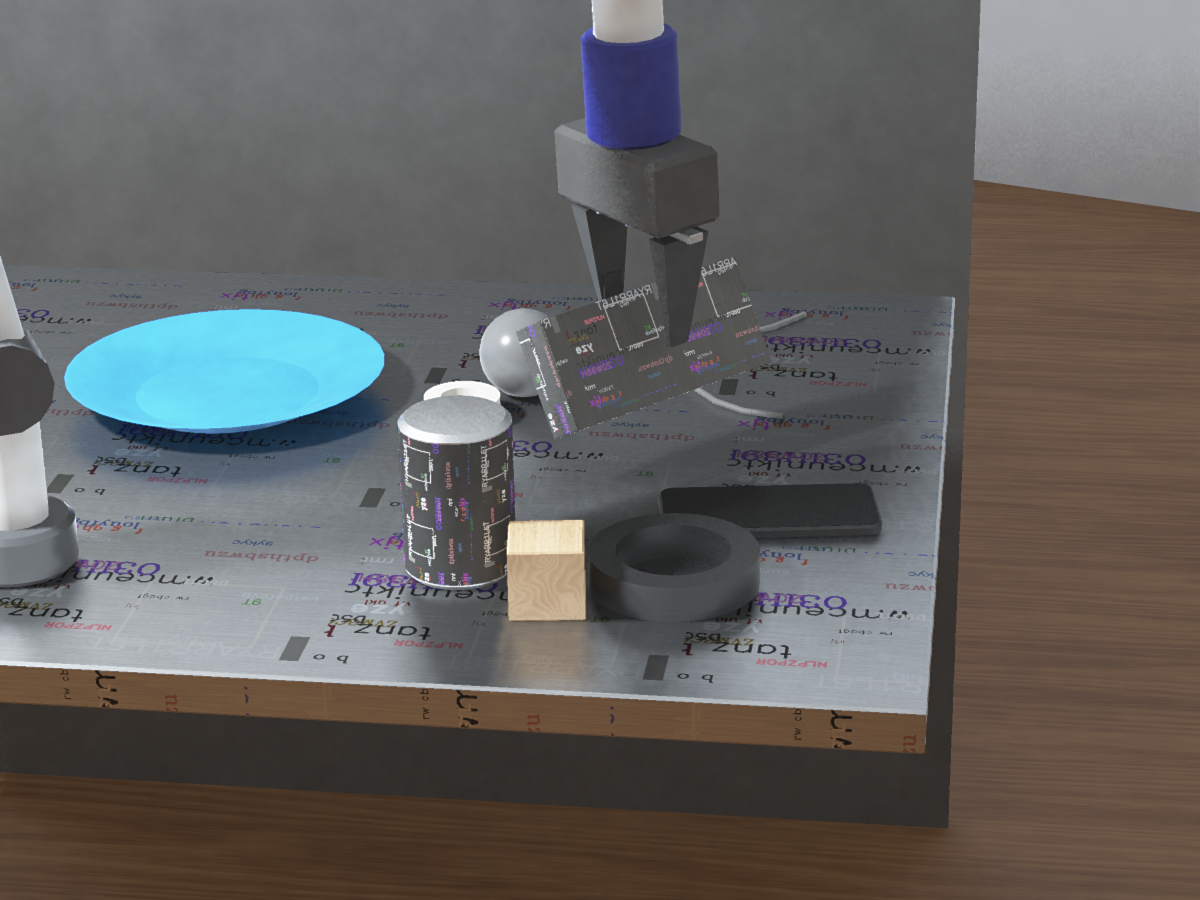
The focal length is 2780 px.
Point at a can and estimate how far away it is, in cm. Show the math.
Location: (456, 490)
Endpoints: (453, 395), (462, 589)
Size in the image = √((462 − 453)² + (589 − 395)²) = 194 px
Real size ≈ 12.7 cm
Depth = focal length × real size ÷ size in the image = 2780 × 12.7 ÷ 194 = 182.0 cm
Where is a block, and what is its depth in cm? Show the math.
Location: (546, 570)
Endpoints: (545, 521), (547, 619)
Size in the image = √((547 − 545)² + (619 − 521)²) = 98 px
Real size ≈ 6.3 cm
Depth = focal length × real size ÷ size in the image = 2780 × 6.3 ÷ 98 = 178.7 cm
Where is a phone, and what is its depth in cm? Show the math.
Location: (783, 508)
Endpoints: (685, 513), (878, 509)
Size in the image = √((878 − 685)² + (513 − 509)²) = 193 px
Real size ≈ 13.2 cm
Depth = focal length × real size ÷ size in the image = 2780 × 13.2 ÷ 193 = 190.1 cm
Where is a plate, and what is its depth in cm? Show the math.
Location: (224, 370)
Endpoints: (64, 377), (383, 365)
Size in the image = √((383 − 64)² + (377 − 365)²) = 319 px
Real size ≈ 24.0 cm
Depth = focal length × real size ÷ size in the image = 2780 × 24.0 ÷ 319 = 209.2 cm
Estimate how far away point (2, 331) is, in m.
1.770
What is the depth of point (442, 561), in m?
1.797
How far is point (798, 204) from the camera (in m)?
2.499
